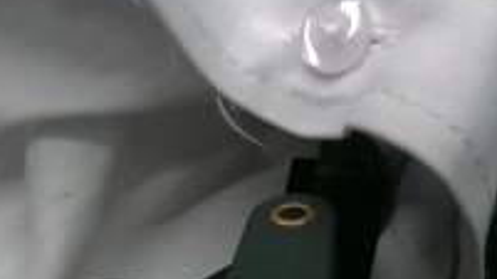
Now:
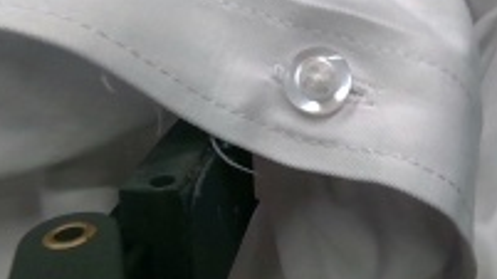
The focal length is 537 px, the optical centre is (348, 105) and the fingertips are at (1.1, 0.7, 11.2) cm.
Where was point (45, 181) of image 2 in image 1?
[34, 137]
